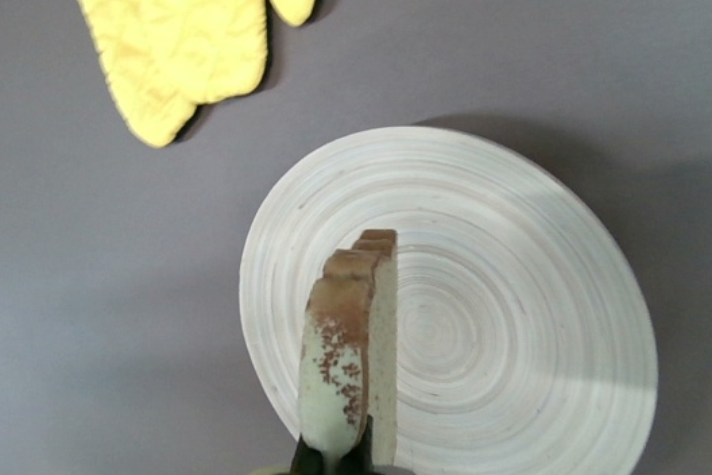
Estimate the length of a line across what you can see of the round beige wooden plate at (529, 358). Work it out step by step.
True span ≈ 28.6 cm
Opposite edges: (251, 227), (654, 403)
Span in the image = √((654 - 251)² + (403 - 227)²) = 440 px
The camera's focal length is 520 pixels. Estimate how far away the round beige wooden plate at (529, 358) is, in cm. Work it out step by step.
Distance from the camera = focal length × true span / span in the image = 520 × 28.6 / 440 = 33.8 cm
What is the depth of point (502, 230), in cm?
32.2
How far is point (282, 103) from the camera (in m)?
0.40
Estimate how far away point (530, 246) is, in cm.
31.5
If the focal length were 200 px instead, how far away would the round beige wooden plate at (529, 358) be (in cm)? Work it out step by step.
Distance from the camera = focal length × true span / span in the image = 200 × 28.6 / 440 = 13.0 cm
